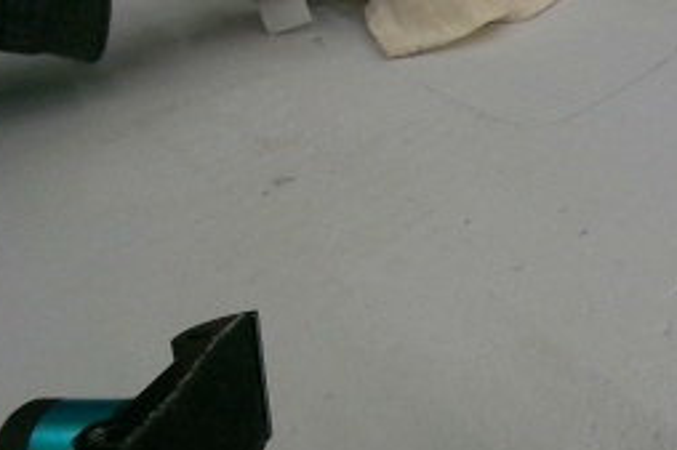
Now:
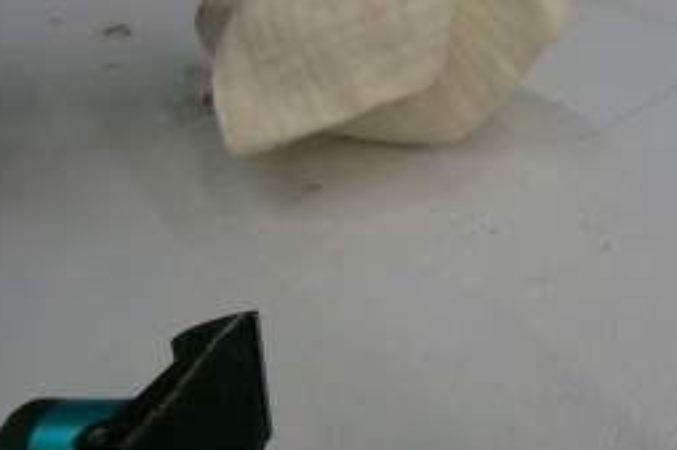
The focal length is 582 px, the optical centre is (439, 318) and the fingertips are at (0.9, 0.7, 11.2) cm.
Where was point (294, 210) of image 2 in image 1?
[264, 202]
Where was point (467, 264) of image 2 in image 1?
[439, 254]
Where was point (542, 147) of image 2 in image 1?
[518, 132]
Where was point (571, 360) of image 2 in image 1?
[545, 349]
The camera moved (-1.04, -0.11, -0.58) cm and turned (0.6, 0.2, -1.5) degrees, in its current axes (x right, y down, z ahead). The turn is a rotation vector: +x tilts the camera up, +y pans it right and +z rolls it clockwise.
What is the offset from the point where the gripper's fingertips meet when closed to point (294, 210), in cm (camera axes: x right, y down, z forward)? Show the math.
Same point in image 1: (264, 202)
Lens distortion: small
Corrected for the turn = (264, 202) rotated by (-0.6, -0.2, 1.5) degrees = (265, 204)
Disparity in x = 265 - 294 = -29 px
Pixels from centre = 265 - 439 = -174 px
Depth = (focal length × move right - pixels from centre × move ahead) / disparity = (582 × (-1.04) - (-174) × (-0.58)) / (-29) = (-605.28 - 100.92) / (-29) = -706.2 / (-29) = 24.4 cm
Right of the camera = (x - centre x) × depth / focal length = (294 - 439) × 24.4 / 582 = -6.1 cm
Down from the camera = (y - centre y) × depth / focal length = (210 - 318) × 24.4 / 582 = -4.5 cm
Offset = (right, down, depth) - fingertips = (-6.1, -4.5, 24.4) - (0.9, 0.7, 11.2) = (-7.0, -5.2, 13.2) cm
Between the fingers? no
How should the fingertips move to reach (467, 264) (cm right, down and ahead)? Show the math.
Same point in image 1: (439, 254)
Lens distortion: small
Corrected for the turn = (439, 254) rotated by (-0.6, -0.2, 1.5) degrees = (439, 260)
Disparity in x = 439 - 467 = -28 px
Pixels from centre = 439 - 439 = 0 px
Depth = (focal length × move right - pixels from centre × move ahead) / disparity = (582 × (-1.04) - 0 × (-0.58)) / (-28) = (-605.28 - 0) / (-28) = -605.28 / (-28) = 21.6 cm
Right of the camera = (x - centre x) × depth / focal length = (467 - 439) × 21.6 / 582 = 1.0 cm
Down from the camera = (y - centre y) × depth / focal length = (264 - 318) × 21.6 / 582 = -2.0 cm
Offset = (right, down, depth) - fingertips = (1.0, -2.0, 21.6) - (0.9, 0.7, 11.2) = (0.1, -2.7, 10.4) cm
Between the fingers? no
